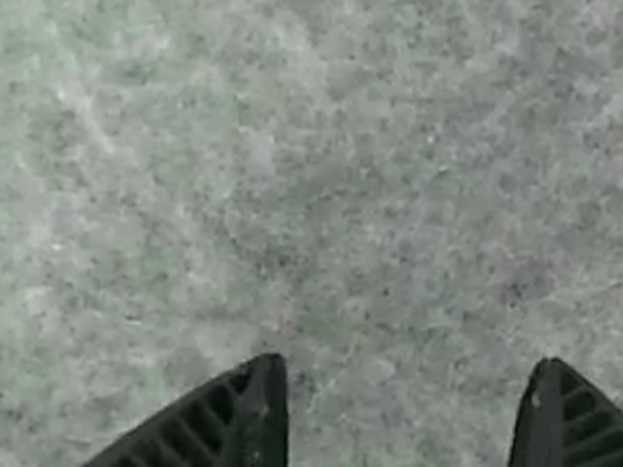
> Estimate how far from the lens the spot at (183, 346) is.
14.6cm
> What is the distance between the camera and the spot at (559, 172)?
14.9cm
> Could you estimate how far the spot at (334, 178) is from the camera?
14.8cm
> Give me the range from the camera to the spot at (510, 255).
14.9cm
